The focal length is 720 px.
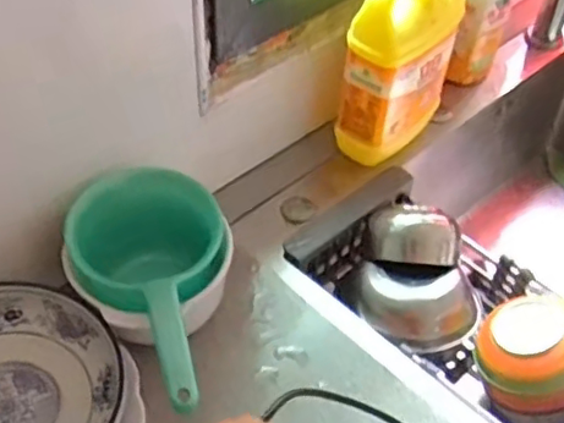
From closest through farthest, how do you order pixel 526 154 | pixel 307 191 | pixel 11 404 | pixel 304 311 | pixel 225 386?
pixel 11 404, pixel 225 386, pixel 304 311, pixel 307 191, pixel 526 154

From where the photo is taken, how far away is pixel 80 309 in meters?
0.617

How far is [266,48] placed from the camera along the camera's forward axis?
774mm

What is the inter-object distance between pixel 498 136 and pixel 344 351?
489 millimetres

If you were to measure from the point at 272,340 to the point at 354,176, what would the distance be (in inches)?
9.41

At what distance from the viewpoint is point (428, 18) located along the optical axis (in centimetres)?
74.6

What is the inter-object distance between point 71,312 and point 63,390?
69mm

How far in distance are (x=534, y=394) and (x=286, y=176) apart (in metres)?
0.359

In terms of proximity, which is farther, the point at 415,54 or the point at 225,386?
the point at 415,54

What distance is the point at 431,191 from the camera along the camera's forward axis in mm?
965

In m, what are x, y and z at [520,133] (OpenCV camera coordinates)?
(0.348, -0.111, 1.059)

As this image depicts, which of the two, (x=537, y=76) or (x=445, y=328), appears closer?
(x=445, y=328)

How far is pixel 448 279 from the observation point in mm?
754

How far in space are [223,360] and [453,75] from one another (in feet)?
1.684

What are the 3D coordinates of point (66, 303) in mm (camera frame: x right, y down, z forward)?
(-186, 81, 622)

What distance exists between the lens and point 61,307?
0.621m

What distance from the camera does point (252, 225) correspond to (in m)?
0.802

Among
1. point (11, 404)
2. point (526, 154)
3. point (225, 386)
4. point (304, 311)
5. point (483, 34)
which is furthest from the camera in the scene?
point (526, 154)

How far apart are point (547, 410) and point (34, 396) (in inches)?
18.49

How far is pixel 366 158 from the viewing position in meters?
0.840

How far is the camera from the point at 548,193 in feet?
3.728

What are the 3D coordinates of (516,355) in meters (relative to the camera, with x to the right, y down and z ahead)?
(0.222, 0.137, 0.669)
